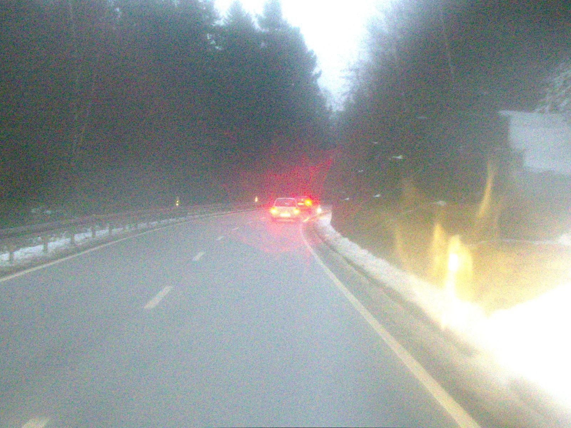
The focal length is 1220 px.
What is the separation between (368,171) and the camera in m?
44.0

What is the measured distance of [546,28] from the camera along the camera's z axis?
37154 mm

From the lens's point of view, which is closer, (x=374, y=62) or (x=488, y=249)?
(x=488, y=249)

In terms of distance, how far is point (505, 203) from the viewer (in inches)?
658

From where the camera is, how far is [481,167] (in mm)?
19814

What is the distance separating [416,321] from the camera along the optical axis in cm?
1505

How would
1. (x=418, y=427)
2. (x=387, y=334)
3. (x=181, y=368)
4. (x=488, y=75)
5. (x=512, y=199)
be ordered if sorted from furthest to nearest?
(x=488, y=75), (x=512, y=199), (x=387, y=334), (x=181, y=368), (x=418, y=427)

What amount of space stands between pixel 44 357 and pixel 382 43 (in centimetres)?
4594

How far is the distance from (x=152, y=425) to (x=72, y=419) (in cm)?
58

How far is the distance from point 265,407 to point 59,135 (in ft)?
142

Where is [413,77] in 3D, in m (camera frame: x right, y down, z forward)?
(5.61, -5.91, 53.37)

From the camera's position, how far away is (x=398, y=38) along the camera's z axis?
54.9 m

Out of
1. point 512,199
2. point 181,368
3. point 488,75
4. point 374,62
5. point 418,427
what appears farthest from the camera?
point 374,62

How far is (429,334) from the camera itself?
46.9 ft

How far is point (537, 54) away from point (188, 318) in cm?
3084

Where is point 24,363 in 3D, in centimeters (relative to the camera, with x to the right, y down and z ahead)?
(-231, 131, 1084)

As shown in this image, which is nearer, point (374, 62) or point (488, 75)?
point (488, 75)

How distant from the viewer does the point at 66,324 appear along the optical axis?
1470 cm

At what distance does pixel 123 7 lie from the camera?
64.1 metres

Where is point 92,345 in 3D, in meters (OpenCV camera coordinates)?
(-1.97, 1.34, 12.55)

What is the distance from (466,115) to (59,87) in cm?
2913

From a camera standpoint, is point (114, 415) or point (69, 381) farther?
point (69, 381)

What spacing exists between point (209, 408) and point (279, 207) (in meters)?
59.0
